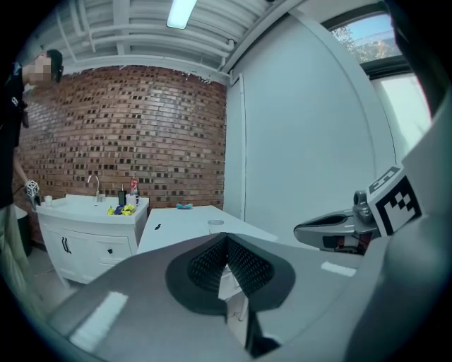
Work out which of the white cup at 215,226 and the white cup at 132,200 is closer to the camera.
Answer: Looks like the white cup at 215,226.
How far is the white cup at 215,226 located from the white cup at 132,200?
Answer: Close to 76.1 cm.
